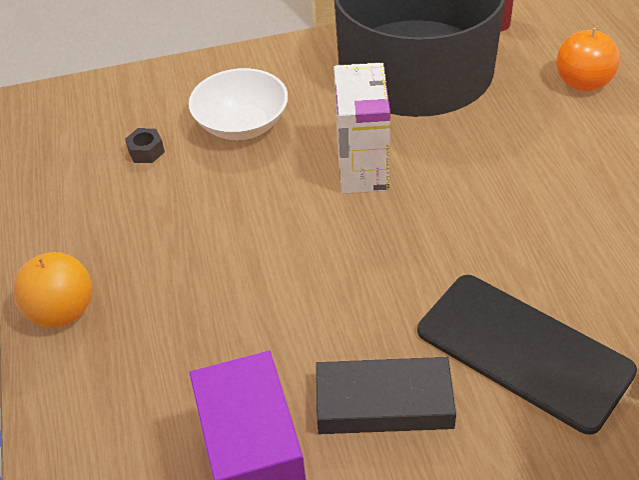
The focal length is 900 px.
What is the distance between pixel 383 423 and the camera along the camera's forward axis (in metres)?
0.660

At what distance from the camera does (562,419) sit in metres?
0.664

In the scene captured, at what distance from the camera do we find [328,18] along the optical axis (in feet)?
7.024

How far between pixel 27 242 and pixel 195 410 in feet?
0.812

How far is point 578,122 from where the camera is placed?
89.1 cm

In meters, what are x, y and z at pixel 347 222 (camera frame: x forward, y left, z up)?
(0.815, -0.026, 0.016)

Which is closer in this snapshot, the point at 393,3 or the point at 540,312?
the point at 540,312

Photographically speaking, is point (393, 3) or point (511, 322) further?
point (393, 3)

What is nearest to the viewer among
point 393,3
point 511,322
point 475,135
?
point 511,322

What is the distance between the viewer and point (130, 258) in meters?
0.798

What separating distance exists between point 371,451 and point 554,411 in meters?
0.138

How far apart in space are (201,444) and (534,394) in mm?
252

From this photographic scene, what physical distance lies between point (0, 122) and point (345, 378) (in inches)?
19.25

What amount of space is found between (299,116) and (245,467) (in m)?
0.443

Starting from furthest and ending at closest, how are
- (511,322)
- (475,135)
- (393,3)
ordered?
(393,3), (475,135), (511,322)

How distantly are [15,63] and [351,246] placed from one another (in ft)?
5.080

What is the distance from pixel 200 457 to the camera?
26.09 inches

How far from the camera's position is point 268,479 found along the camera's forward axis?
57.8cm

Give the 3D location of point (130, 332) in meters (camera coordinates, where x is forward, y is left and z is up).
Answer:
(0.743, 0.156, -0.076)

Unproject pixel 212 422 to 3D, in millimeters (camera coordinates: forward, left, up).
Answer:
(589, 70, -119)

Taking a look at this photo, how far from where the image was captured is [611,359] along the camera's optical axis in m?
0.693

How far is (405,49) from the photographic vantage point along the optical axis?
0.847m
